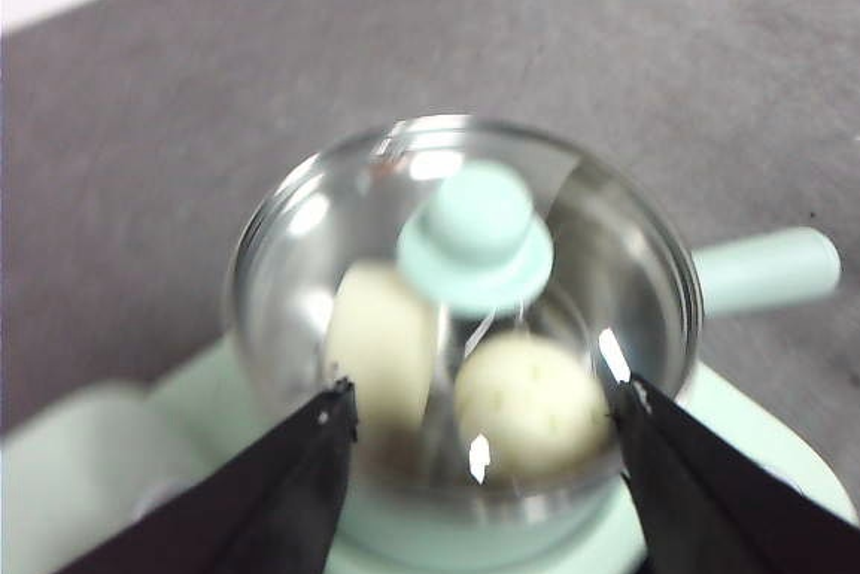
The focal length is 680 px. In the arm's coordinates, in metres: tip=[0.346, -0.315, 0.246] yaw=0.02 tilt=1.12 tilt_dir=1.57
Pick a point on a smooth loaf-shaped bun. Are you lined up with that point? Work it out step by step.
Smooth loaf-shaped bun: pixel (528, 395)
Where the gripper would land if it went straight down: (476, 520)
Offset right in the image ≈ 0.018 m
Offset up in the image ≈ 0.049 m
Image right, in the arm's axes = (cos(yaw), sin(yaw)) = (cos(0.02), sin(0.02)) = (1.000, 0.020)
Image up, in the arm's axes = (-sin(yaw), cos(yaw)) = (-0.020, 1.000)
Move = offset right * image right + offset up * image up = 0.018 * (1.000, 0.020) + 0.049 * (-0.020, 1.000) = (0.017, 0.049) m
Goal = tip + move = (0.346, -0.315) + (0.017, 0.049) = (0.363, -0.266) m
Distance to move = sqrt(0.017^2 + 0.049^2) = 0.052 m
Lined up (within 0.02 m)? 0.052 >= 0.02, so no
